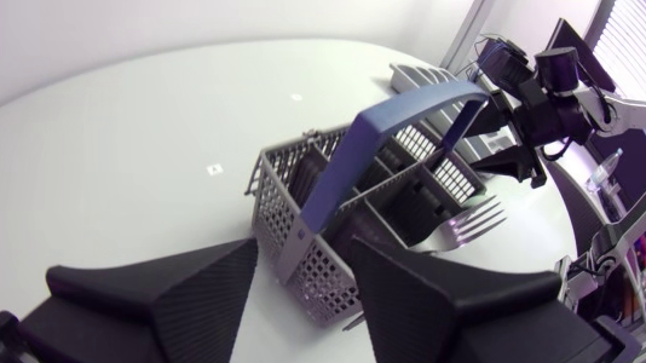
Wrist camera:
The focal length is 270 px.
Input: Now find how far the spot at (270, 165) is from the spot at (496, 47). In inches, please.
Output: Approximately 58.7 in.
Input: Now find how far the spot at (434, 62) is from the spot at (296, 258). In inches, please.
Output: Approximately 58.2 in.
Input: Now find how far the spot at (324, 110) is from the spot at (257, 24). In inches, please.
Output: Approximately 13.4 in.
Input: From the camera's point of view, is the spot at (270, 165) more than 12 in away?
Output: No
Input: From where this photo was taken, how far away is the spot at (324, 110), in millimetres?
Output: I'd say 492 mm.
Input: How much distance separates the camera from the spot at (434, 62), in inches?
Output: It's about 52.5 in away.
